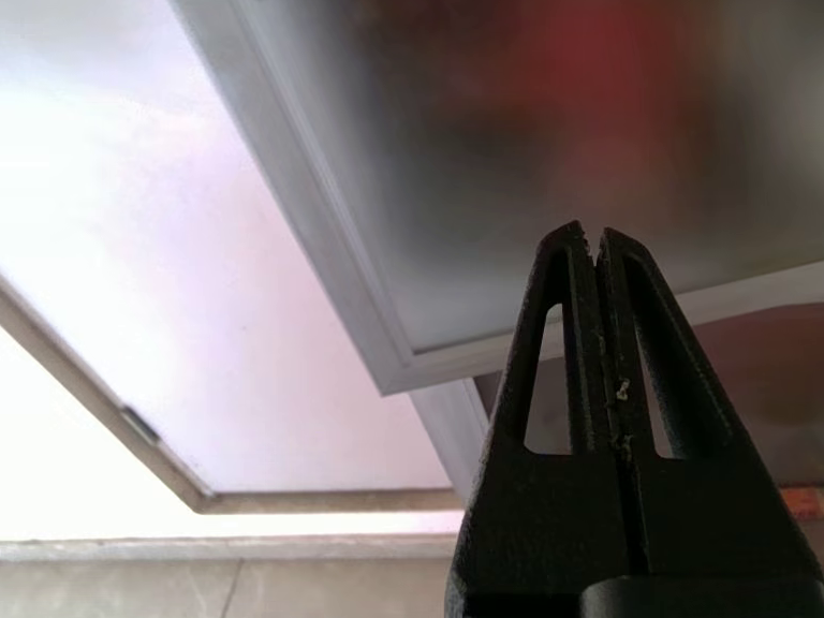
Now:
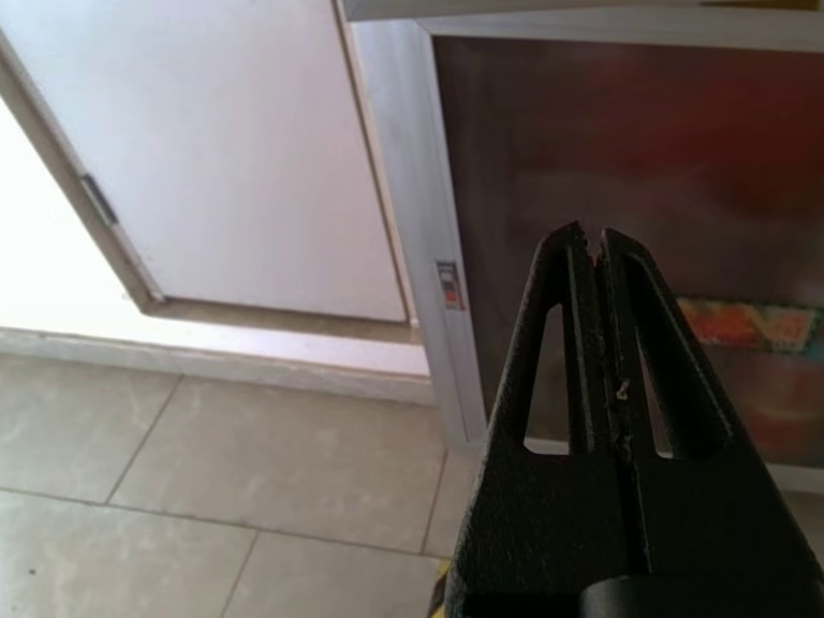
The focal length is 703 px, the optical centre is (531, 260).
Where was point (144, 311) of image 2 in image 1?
[196, 510]
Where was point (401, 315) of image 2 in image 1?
[448, 483]
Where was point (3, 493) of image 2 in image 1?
out of view
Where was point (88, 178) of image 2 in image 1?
[128, 409]
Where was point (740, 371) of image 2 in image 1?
[804, 535]
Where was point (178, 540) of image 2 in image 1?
out of view
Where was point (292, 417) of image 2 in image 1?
[357, 590]
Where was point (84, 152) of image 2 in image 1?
[120, 389]
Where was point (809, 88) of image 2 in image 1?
out of view
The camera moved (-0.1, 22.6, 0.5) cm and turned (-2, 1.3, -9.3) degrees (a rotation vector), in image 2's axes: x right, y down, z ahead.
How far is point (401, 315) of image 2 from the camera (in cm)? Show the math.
In image 1: (448, 483)
Lens distortion: small
Without the rotation = (448, 483) rotated by (2, -1.3, 9.3) degrees = (400, 440)
Disparity in y = 440 - 315 = 125 px
Pixels from centre = 440 - 260 = 180 px
Depth = (focal length * move down - pixels from centre * move ahead) / disparity = (703 * 22.6 - 180 * 0.5) / 125 = (15887.8 - 90) / 125 = 15797.8 / 125 = 126.4 cm
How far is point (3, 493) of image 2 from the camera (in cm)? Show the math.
In image 1: out of view, so can't triangulate
Estimated depth: about 127.7 cm
